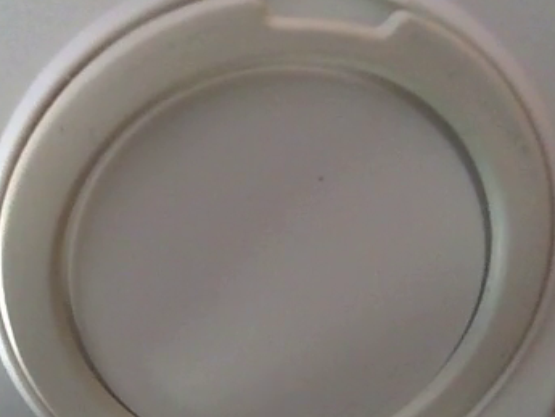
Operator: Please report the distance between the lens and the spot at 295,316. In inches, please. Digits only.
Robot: 2.7
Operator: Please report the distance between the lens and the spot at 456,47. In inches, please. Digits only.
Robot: 2.3
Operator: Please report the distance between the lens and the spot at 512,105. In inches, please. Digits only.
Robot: 2.5
